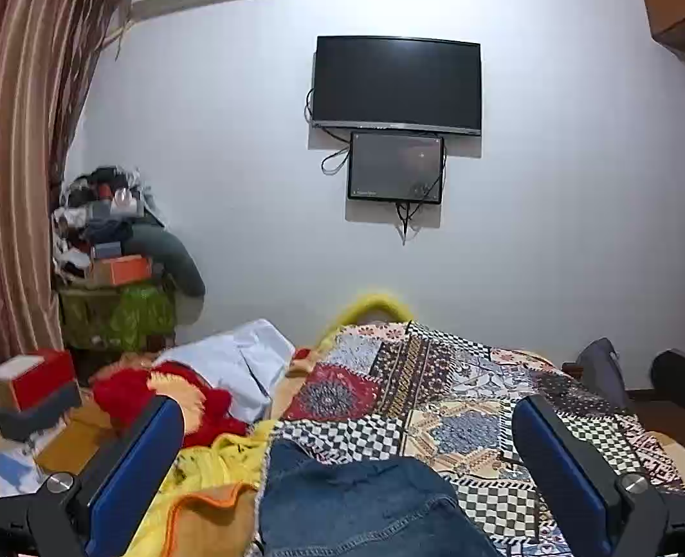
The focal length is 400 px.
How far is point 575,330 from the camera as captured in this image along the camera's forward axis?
1.735 meters

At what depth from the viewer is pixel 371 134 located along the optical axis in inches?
64.07

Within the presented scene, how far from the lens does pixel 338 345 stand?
97.4 centimetres

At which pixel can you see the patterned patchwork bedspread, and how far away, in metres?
(482, 406), 0.701 metres

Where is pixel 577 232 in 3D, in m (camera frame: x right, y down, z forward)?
(1.127, -0.226, 1.652)

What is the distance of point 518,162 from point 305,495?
1.668 meters

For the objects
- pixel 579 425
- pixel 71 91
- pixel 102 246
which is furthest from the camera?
pixel 71 91

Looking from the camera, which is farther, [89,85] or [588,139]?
[89,85]

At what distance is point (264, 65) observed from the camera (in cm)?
169.1

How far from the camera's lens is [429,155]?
1612 millimetres

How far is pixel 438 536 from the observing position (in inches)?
12.85

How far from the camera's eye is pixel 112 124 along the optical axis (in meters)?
1.824

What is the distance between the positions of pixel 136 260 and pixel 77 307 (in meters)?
0.370

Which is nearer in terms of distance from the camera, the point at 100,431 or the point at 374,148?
the point at 100,431

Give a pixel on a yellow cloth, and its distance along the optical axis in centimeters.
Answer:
(212, 477), 48.2 centimeters

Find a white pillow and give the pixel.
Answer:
(231, 361)

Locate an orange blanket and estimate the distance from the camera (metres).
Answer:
(199,554), 0.352 metres

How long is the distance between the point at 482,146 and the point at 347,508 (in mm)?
1629

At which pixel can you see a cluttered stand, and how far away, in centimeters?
(116,271), 139.2 centimeters

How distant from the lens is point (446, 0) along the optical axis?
5.005 ft

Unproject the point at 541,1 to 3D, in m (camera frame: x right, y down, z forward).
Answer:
(1.004, -1.416, 1.455)

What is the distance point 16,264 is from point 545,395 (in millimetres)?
1967
